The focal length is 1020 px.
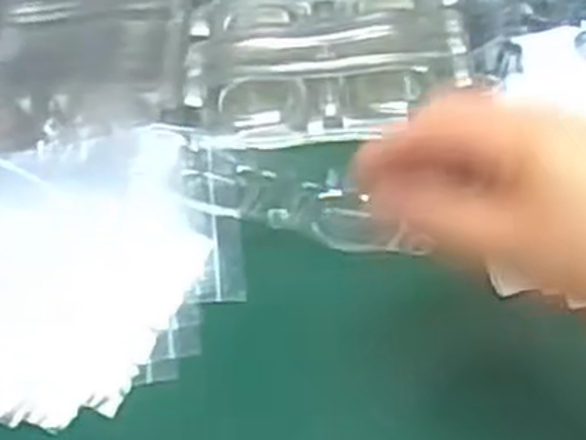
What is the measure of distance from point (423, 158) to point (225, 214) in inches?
7.00

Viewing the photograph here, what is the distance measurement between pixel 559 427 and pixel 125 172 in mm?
258

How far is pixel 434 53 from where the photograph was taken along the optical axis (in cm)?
55.8

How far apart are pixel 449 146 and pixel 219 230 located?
0.186 meters

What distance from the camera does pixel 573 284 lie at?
0.343 m

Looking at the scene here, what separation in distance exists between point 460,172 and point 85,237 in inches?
9.23

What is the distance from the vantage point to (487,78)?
0.573 meters

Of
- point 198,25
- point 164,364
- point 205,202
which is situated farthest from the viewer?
point 198,25

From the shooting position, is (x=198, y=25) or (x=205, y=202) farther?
(x=198, y=25)

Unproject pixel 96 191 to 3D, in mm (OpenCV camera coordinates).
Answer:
(-104, -15, 549)

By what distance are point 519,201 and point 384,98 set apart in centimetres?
21.0

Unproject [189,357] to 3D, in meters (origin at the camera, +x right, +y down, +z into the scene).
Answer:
(-0.049, 0.065, 0.493)

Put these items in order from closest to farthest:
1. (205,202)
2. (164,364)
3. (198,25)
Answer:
(164,364) → (205,202) → (198,25)

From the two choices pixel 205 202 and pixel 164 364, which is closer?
pixel 164 364

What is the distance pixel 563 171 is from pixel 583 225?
0.066 ft

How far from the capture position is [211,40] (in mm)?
587

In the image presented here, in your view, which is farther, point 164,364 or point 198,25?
point 198,25

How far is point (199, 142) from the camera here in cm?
54.7

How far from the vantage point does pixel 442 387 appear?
1.693ft

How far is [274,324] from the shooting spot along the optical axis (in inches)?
20.36

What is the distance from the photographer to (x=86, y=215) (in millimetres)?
541

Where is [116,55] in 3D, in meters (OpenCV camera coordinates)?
(-0.098, -0.092, 0.569)

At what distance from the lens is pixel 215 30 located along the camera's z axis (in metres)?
0.596
